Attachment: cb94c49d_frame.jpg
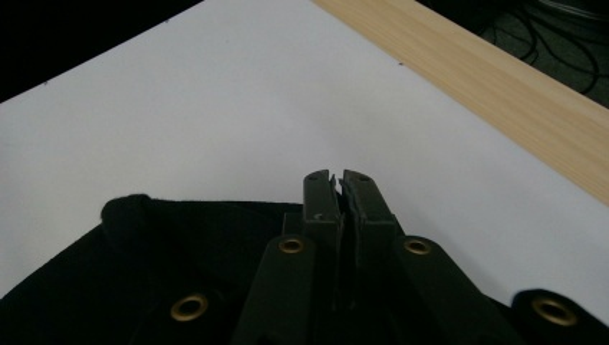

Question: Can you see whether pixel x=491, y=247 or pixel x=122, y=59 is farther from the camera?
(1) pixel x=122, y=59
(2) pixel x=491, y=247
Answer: 1

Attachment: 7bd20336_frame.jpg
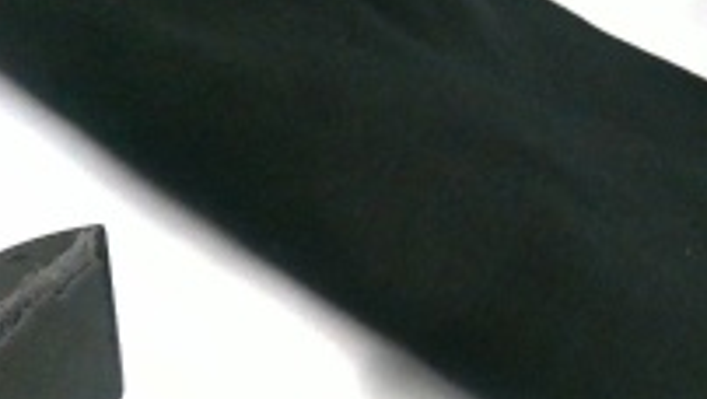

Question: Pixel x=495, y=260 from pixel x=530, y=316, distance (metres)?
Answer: 0.017 m.

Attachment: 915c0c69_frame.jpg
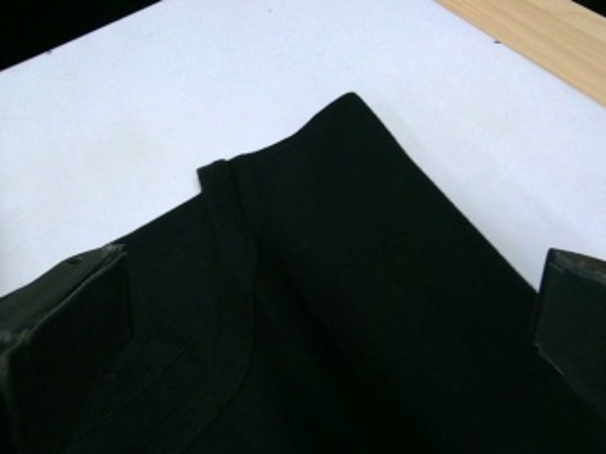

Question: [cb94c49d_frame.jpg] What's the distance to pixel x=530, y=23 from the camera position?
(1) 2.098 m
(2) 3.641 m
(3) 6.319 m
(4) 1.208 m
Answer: 4

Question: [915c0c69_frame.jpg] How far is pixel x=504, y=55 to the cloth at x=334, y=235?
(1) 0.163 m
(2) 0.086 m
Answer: 1

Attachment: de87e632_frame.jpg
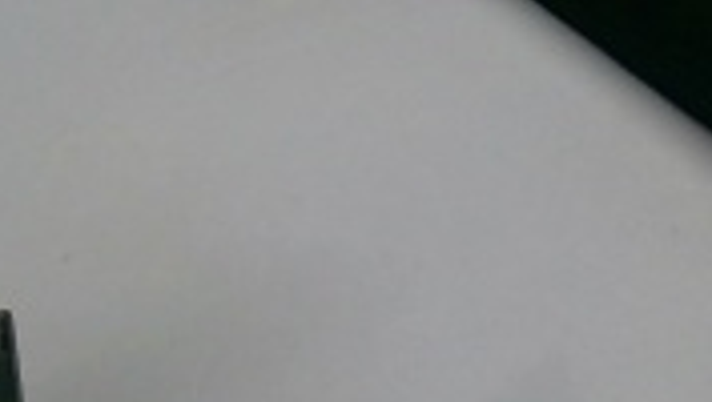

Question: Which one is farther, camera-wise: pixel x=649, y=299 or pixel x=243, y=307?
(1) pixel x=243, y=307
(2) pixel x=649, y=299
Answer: 2

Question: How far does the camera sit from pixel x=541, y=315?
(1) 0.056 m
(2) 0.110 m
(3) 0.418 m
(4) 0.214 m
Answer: 4

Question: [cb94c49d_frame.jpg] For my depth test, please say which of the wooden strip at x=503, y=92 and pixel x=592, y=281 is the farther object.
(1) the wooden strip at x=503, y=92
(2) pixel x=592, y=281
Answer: 1

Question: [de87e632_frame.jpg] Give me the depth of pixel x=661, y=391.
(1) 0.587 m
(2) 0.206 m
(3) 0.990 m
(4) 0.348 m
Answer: 2

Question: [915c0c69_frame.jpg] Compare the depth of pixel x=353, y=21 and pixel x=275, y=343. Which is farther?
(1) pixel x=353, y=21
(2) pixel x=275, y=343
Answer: 1

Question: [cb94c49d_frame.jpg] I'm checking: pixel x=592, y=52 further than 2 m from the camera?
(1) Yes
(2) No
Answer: 2

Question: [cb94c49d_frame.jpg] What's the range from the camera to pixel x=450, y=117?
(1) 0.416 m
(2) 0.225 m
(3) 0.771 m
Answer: 2

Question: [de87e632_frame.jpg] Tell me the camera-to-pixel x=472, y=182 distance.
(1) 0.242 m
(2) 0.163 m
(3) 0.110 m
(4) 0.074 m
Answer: 1

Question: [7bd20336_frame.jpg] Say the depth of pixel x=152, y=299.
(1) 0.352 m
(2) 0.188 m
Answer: 2

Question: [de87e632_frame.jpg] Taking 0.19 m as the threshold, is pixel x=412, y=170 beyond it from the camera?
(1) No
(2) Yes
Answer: 2

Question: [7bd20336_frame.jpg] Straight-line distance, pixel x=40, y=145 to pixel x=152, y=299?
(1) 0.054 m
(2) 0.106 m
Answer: 1

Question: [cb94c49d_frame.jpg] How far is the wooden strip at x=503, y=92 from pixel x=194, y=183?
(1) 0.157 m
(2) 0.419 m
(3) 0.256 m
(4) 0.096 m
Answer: 3

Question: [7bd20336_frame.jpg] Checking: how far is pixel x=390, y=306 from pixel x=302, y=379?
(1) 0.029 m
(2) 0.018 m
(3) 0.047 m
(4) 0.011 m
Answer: 1

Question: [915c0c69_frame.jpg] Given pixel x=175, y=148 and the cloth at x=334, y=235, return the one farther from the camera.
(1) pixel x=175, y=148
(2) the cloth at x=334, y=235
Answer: 1

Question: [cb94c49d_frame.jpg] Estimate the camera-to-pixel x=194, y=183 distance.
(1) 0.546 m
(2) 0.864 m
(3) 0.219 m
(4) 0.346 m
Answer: 3

